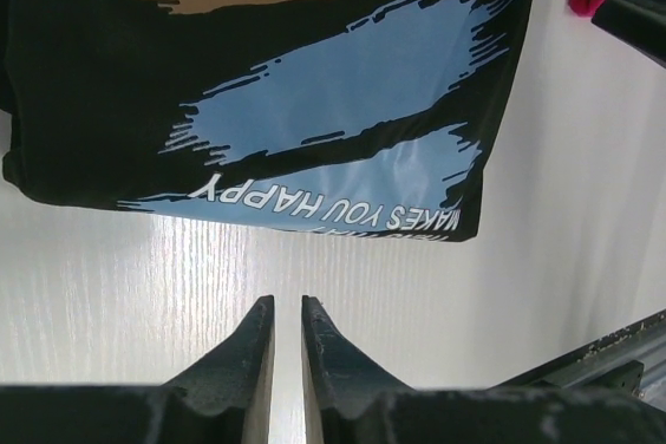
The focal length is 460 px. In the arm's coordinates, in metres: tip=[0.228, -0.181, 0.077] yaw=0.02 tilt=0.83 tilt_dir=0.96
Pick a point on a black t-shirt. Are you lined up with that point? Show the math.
Black t-shirt: at (339, 112)
Where the gripper would land, going straight down: (206, 260)
Gap right in the picture ≈ 0.044 m
Gap up in the picture ≈ 0.062 m
Picture right, in the arm's axes = (cos(yaw), sin(yaw)) = (cos(0.02), sin(0.02)) = (1.000, 0.020)
Picture up, in the arm's axes = (-sin(yaw), cos(yaw)) = (-0.020, 1.000)
Move = gap right × picture right + gap up × picture up = 0.044 × (1.000, 0.020) + 0.062 × (-0.020, 1.000) = (0.043, 0.063) m
Goal = tip + move = (0.228, -0.181) + (0.043, 0.063) = (0.271, -0.118) m
Distance to move = √(0.043² + 0.063²) = 0.076 m
Lined up (within 0.02 m)? 0.076 ≥ 0.02, so no
